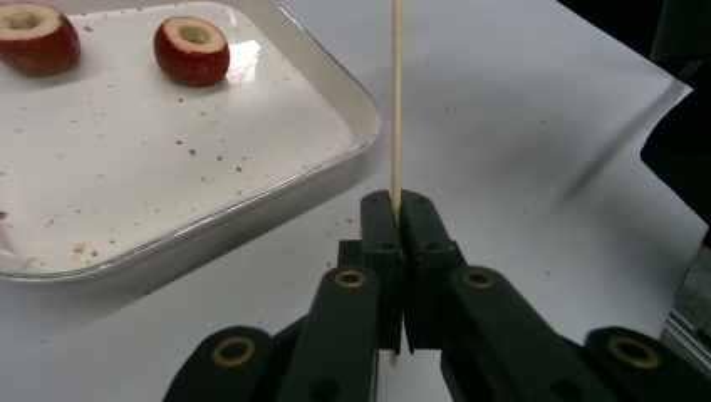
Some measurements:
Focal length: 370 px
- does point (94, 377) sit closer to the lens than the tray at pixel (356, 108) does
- Yes
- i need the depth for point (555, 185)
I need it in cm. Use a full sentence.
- Point (555, 185) appears at a camera distance of 20.1cm.
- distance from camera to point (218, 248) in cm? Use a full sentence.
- From where the picture was taken, point (218, 248) is about 13.0cm away.
